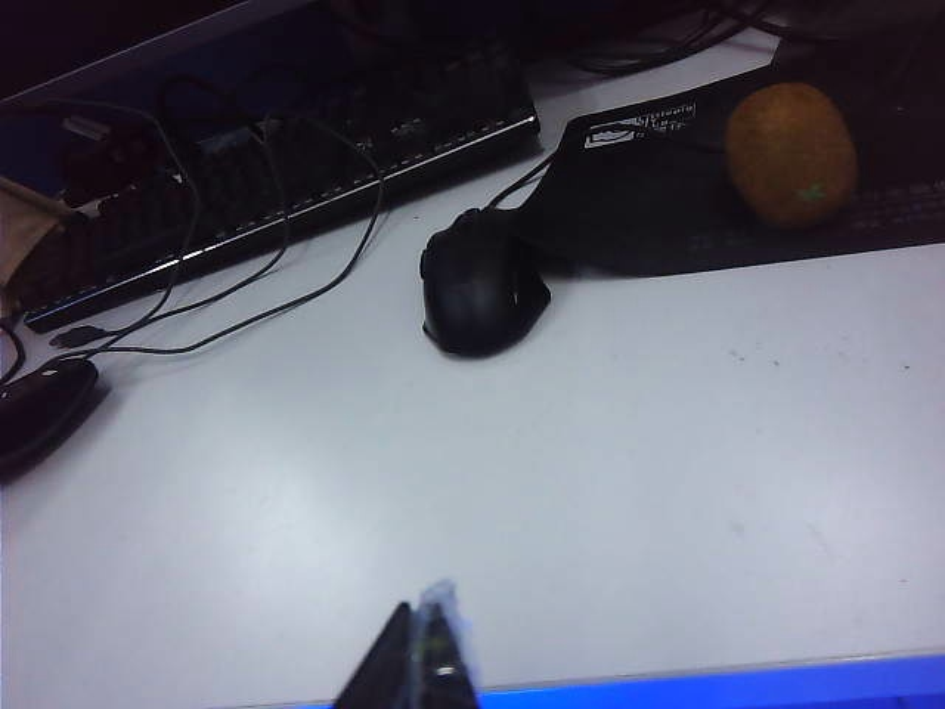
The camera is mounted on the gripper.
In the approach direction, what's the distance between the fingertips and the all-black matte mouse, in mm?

235 millimetres.

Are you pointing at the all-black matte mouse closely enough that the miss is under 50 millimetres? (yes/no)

No.

